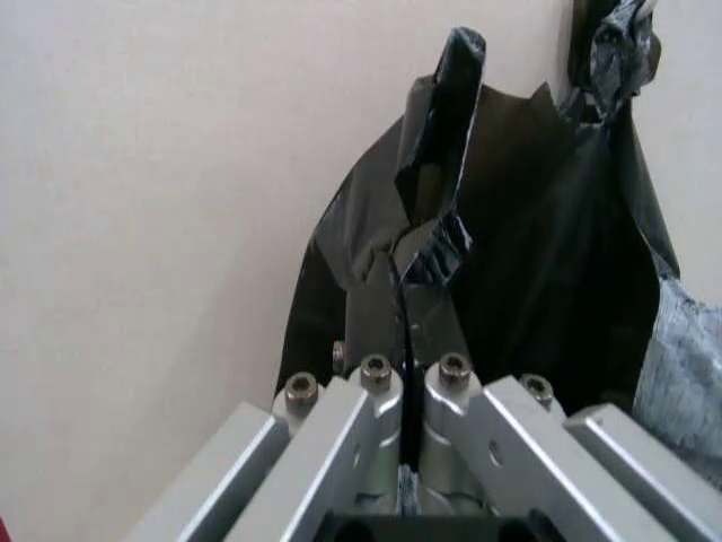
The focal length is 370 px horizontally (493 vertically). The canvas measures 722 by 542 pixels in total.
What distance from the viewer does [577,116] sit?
289 mm

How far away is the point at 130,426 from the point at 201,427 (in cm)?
6.6

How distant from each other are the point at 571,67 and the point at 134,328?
1.318 feet

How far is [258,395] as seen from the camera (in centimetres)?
36.4

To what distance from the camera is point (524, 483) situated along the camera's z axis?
2.76 inches

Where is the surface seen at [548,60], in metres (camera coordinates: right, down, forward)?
(0.153, -0.128, 0.292)

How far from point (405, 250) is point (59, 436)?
387 millimetres

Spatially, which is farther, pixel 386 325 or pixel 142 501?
pixel 142 501

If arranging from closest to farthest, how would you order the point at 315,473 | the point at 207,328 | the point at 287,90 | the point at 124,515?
the point at 315,473 → the point at 287,90 → the point at 207,328 → the point at 124,515

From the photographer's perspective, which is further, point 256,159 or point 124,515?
point 124,515

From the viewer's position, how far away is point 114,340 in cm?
31.7

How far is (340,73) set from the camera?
0.886 ft

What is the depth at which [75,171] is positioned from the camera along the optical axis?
26.3cm

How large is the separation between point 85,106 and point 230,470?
0.889 feet

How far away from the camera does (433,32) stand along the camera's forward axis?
270 mm

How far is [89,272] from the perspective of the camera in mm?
292

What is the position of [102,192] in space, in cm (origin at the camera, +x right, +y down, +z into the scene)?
(-19.2, -4.5, 27.2)

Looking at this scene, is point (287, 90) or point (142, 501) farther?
point (142, 501)

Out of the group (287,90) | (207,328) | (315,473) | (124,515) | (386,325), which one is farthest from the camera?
(124,515)

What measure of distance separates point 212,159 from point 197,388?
0.170 meters

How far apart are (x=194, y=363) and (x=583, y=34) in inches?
15.31

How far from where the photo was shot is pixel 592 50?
0.280 metres

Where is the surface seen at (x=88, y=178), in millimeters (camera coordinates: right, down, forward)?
(-199, -52, 267)
